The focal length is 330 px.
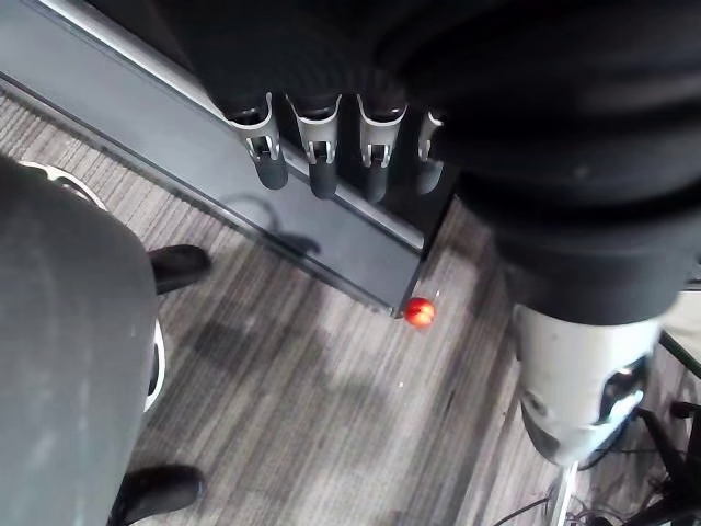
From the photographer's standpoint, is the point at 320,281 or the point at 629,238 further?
the point at 320,281

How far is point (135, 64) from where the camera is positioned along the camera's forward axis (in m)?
0.418

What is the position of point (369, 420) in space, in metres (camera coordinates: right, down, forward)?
(0.020, 0.304, 0.683)

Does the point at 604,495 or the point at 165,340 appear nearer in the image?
the point at 165,340

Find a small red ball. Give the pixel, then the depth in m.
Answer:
(418, 311), 0.689 m

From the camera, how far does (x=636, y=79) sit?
4.8 cm

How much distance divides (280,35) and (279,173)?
0.309 ft

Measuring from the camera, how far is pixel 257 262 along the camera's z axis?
60.6 centimetres

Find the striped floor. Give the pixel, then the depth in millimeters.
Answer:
(328, 416), 650 millimeters

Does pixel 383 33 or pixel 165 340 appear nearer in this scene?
pixel 383 33

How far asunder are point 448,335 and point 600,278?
0.717 m

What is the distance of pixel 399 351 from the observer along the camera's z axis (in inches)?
28.07

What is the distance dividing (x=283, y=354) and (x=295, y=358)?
0.025 meters

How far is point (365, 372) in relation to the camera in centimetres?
68.2

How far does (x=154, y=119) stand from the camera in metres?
0.432

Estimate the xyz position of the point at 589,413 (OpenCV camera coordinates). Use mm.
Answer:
(74, 45, 107)

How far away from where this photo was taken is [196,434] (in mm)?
563

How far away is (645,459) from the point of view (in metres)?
1.003

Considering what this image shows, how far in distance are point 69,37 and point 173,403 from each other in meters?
0.526
